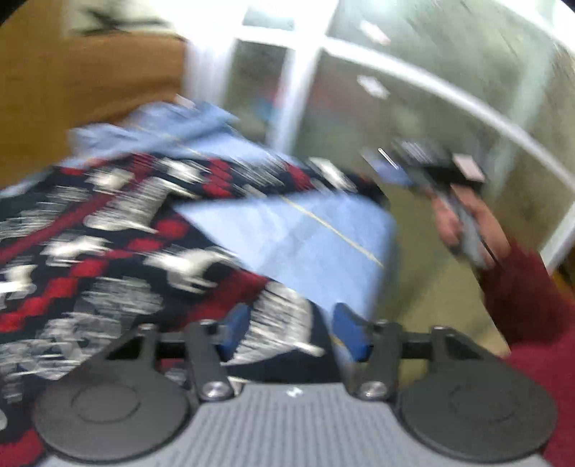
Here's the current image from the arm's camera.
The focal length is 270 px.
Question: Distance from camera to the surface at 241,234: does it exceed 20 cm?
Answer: Yes

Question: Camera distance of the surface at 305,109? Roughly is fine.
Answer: Approximately 0.61 m.

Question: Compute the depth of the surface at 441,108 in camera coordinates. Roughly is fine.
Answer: Looks like 0.50 m.

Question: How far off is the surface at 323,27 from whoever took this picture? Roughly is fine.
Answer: Maybe 0.48 m.

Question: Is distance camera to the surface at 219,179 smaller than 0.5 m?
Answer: Yes

